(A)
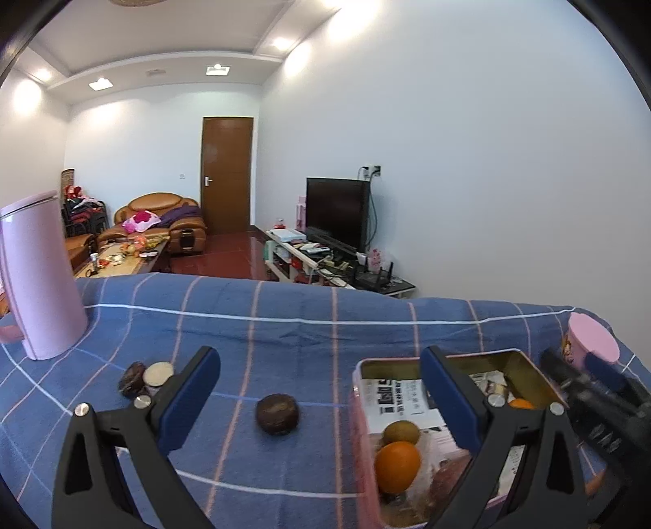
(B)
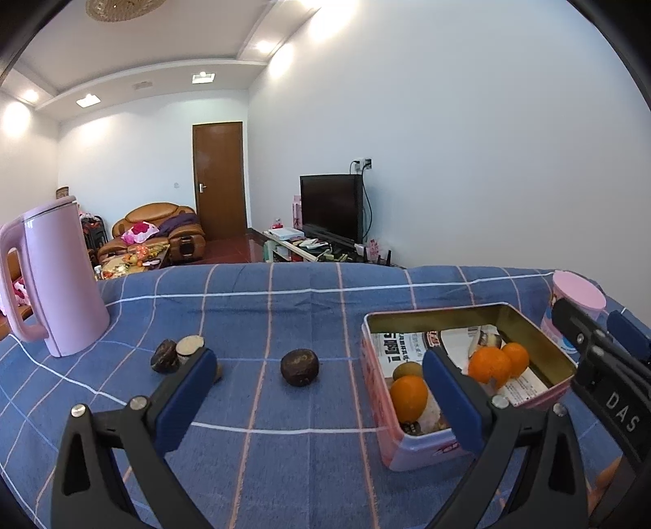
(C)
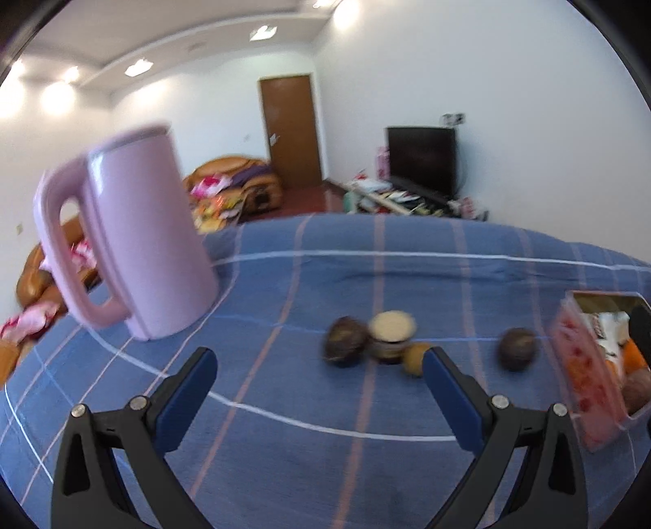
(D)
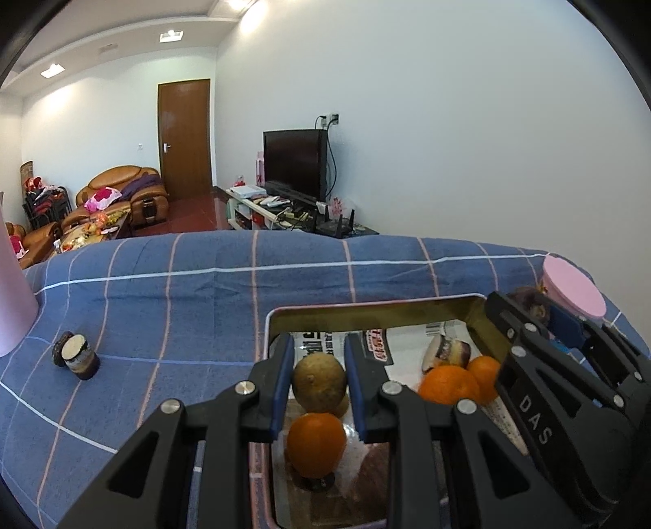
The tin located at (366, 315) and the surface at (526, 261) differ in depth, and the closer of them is the tin located at (366, 315).
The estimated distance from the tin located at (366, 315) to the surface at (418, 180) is 105.7 cm.
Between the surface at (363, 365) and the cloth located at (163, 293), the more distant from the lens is the cloth located at (163, 293).
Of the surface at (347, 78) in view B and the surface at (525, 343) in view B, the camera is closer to the surface at (525, 343) in view B.
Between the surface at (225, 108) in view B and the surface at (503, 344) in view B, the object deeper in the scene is the surface at (225, 108) in view B.
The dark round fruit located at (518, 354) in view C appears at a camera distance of 14.3 cm.
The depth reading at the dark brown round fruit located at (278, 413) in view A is 17.5 cm.
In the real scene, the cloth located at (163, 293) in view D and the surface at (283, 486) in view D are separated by 20.0 cm, point to point.
